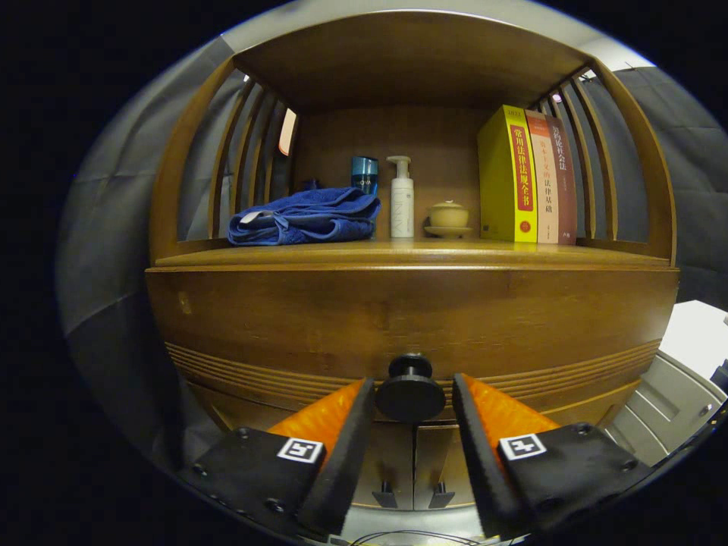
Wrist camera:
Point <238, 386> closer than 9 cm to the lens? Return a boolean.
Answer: false
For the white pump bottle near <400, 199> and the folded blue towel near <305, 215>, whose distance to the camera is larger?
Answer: the white pump bottle
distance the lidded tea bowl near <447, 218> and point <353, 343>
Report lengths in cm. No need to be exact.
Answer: 34 cm
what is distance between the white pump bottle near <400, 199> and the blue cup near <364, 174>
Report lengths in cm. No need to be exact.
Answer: 9 cm
